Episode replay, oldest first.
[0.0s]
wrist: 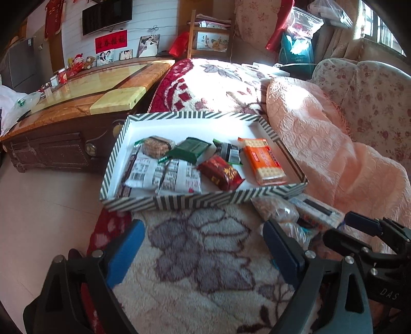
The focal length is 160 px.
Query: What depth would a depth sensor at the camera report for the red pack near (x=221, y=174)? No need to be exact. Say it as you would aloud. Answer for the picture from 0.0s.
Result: nine inches
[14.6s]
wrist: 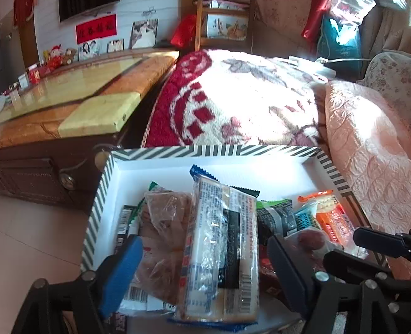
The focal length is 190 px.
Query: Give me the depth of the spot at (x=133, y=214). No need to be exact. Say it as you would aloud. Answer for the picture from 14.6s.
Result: eight inches
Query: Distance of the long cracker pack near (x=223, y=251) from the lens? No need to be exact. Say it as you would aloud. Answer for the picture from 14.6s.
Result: five inches
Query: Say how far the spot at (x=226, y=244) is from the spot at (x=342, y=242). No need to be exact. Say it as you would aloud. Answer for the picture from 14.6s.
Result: six inches
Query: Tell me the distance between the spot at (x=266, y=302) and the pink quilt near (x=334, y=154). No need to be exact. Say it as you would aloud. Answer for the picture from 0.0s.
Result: thirteen inches
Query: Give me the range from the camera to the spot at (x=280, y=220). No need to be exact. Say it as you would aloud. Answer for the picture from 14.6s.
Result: seven inches
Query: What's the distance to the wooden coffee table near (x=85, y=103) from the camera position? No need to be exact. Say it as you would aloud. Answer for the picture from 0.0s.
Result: sixteen inches
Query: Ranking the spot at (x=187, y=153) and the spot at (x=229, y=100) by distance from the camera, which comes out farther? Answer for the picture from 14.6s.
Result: the spot at (x=229, y=100)
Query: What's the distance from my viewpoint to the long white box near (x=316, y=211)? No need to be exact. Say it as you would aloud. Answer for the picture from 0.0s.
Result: eight inches
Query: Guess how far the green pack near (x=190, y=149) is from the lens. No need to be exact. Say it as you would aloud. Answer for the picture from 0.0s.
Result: ten inches
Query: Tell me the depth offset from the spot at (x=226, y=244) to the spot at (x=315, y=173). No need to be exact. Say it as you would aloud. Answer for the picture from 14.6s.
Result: six inches
